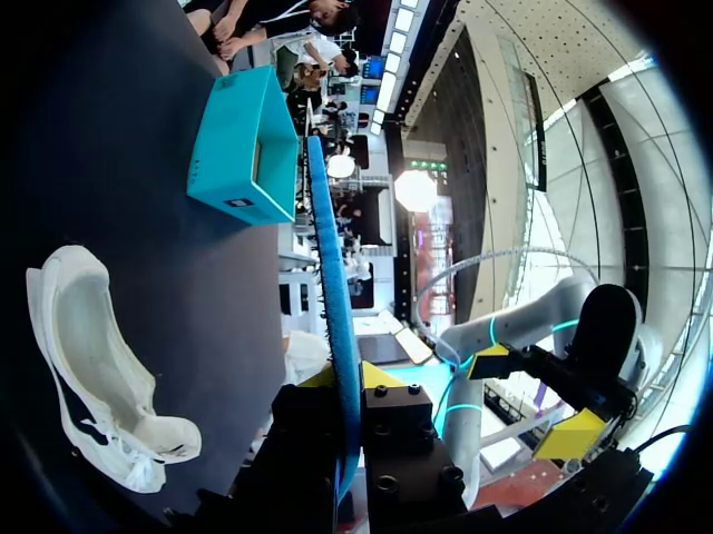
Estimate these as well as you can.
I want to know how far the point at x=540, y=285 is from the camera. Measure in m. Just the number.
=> 3.966
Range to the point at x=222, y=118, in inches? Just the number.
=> 12.9
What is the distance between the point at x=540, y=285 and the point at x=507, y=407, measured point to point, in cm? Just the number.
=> 279.9
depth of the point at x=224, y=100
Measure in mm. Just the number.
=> 327
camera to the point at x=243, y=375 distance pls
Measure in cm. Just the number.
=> 55.7
